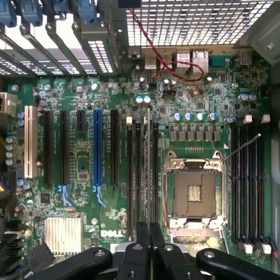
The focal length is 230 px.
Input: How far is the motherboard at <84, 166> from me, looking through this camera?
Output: 0.280 metres
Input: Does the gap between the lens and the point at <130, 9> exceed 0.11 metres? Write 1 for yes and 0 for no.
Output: 1
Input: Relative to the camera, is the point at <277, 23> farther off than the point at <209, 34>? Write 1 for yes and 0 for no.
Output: 0
